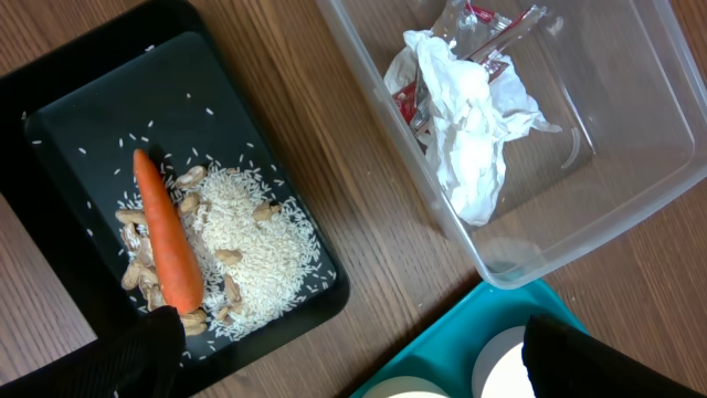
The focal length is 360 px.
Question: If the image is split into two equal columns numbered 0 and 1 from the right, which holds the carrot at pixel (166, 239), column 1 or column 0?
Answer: column 1

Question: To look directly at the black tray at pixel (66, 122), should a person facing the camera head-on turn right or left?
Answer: right

